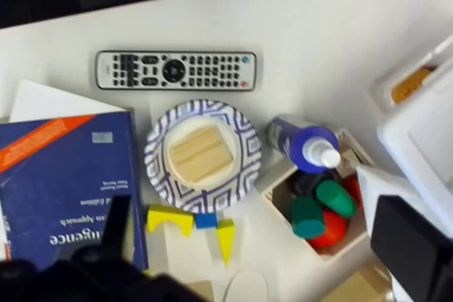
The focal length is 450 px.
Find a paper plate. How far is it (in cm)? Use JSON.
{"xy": [250, 153], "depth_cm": 58.2}
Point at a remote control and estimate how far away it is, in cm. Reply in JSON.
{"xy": [177, 70], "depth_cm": 58.8}
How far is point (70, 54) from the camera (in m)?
0.590
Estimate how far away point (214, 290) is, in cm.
65.3
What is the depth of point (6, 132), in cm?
56.9
